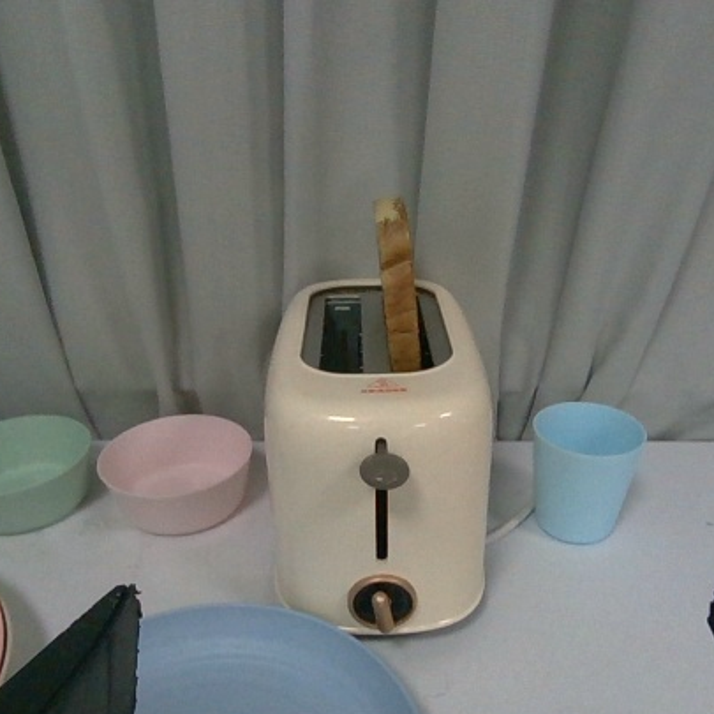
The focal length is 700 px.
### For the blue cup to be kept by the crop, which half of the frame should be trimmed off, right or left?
left

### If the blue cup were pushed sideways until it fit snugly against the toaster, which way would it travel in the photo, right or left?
left

